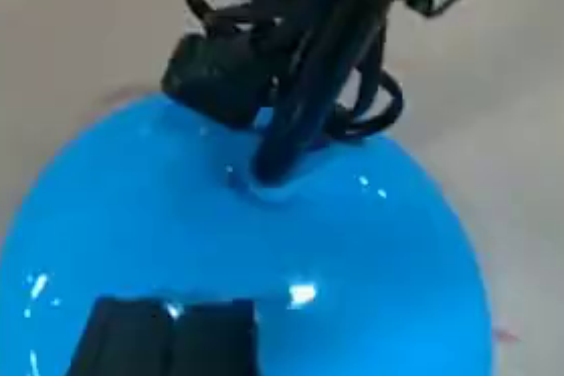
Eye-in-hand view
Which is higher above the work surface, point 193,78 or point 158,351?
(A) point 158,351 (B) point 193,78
(A)
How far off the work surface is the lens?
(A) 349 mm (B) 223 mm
(B)
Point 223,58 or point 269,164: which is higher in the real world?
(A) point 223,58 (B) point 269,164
(A)
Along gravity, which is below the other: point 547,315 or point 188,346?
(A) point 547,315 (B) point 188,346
(A)
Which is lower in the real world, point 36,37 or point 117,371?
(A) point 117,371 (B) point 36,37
(B)
